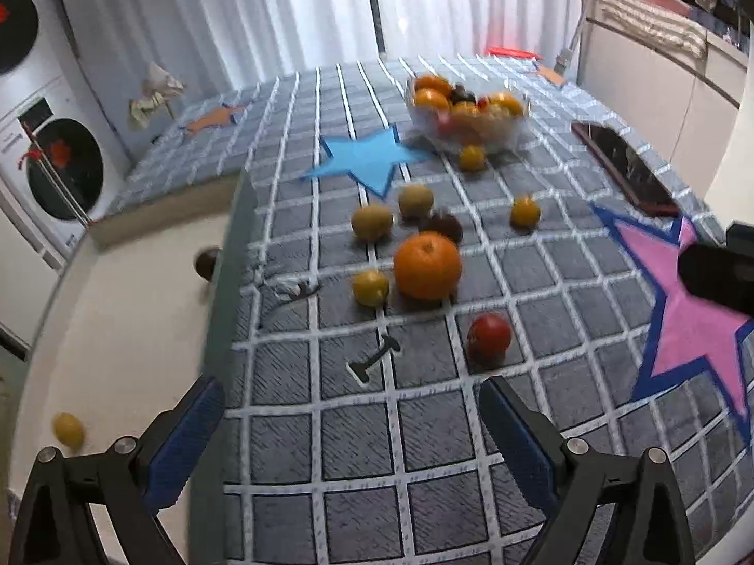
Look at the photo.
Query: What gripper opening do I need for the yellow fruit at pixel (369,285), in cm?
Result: 2.1 centimeters
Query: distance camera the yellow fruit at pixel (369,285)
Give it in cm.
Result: It's roughly 17.8 centimeters from the lens.
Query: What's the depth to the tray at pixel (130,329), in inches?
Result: The camera is 8.1 inches from the tray at pixel (130,329).
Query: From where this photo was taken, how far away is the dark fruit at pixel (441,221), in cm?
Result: 18.8 centimeters, roughly.
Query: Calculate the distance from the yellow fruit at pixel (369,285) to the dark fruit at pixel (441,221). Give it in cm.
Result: Roughly 6.1 centimeters.
